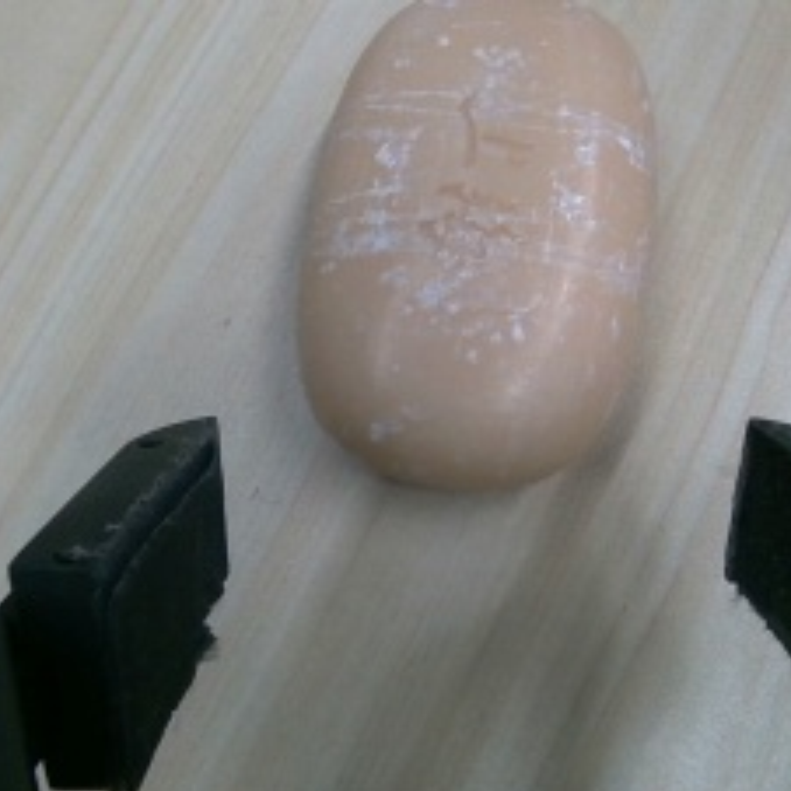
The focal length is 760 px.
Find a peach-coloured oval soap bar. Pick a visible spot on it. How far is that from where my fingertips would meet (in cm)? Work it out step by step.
Where the fingertips would meet: pixel (478, 470), depth ≈ 11.4 cm
Peach-coloured oval soap bar: pixel (477, 250), depth ≈ 11.7 cm
Ahead = object depth - fingertip depth = 11.7 - 11.4 = 0.3 cm
Right of the fingertips ≈ 0.0 cm
Down from the fingertips ≈ -3.4 cm
Distance = sqrt(ahead^2 + right^2 + down^2) = sqrt(0.3^2 + 0.0^2 + (-3.4)^2) = 3.4 cm
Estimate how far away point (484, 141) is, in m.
0.122
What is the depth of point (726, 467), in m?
0.136
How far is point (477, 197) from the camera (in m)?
0.120
